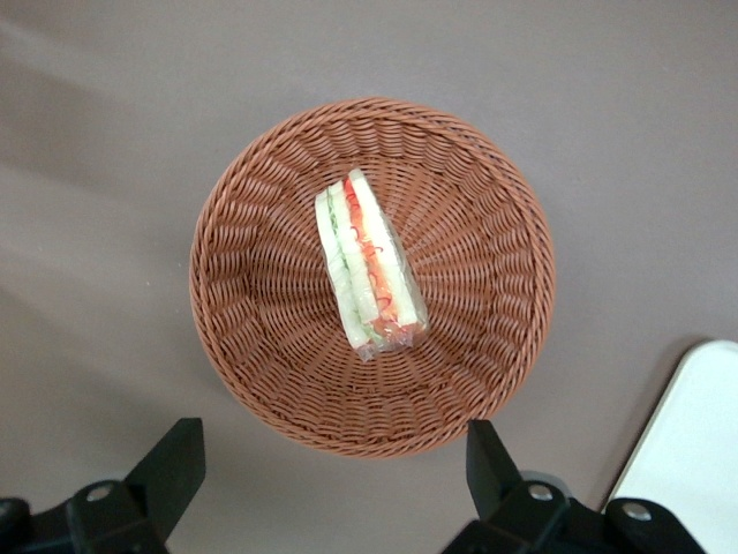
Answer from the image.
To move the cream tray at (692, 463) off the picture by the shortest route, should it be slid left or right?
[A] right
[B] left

[A]

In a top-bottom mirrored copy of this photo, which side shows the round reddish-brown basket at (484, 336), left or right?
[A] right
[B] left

[A]

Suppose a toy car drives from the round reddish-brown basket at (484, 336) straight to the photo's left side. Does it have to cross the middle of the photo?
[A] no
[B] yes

[B]

